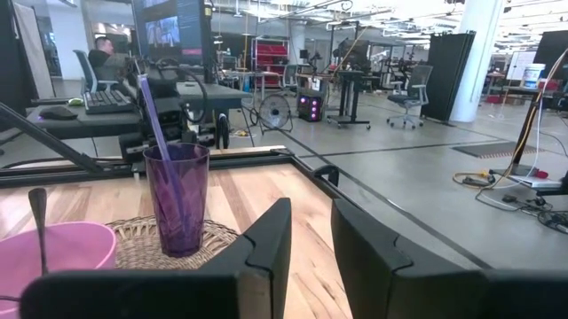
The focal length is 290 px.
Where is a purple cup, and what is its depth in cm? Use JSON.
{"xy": [180, 226], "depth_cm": 40.1}
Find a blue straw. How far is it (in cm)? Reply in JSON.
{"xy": [164, 156], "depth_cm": 37.1}
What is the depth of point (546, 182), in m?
2.75
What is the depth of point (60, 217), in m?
0.52
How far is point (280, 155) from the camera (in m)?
0.86
